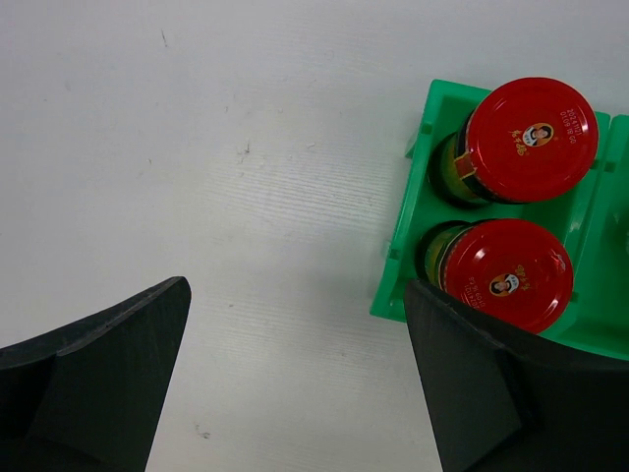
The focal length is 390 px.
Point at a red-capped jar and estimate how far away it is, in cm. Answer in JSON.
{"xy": [527, 143], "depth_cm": 20.1}
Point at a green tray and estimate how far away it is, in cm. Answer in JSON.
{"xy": [588, 215], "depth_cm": 25.3}
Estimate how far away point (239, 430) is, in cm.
36.6
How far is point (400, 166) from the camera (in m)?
0.342
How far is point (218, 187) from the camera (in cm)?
36.1
